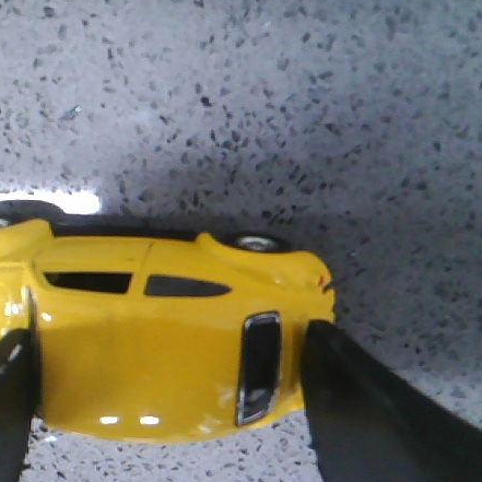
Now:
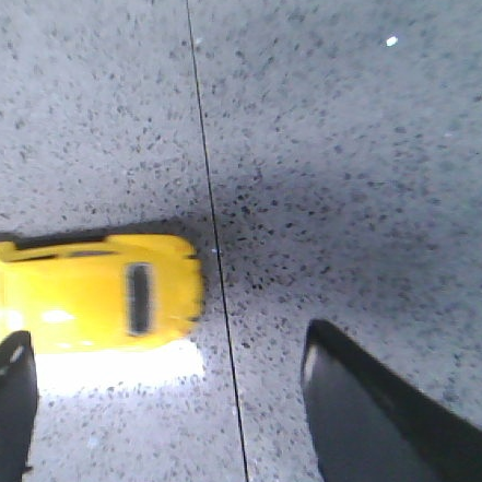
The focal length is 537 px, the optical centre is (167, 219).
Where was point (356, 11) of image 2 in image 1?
out of view
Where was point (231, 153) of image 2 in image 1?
out of view
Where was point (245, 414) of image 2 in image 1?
out of view
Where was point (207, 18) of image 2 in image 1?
out of view
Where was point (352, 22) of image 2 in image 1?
out of view
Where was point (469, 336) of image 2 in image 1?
out of view
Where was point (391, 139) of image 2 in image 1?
out of view
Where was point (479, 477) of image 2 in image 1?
on the gripper
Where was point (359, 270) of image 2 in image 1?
out of view
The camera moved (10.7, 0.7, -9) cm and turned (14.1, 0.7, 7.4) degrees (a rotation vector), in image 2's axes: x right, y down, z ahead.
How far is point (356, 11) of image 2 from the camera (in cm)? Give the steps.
Match in image 1: out of view, so can't triangulate
Depth: about 21.7 cm
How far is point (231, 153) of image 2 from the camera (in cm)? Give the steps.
Match in image 1: out of view, so can't triangulate
Depth: about 22.1 cm
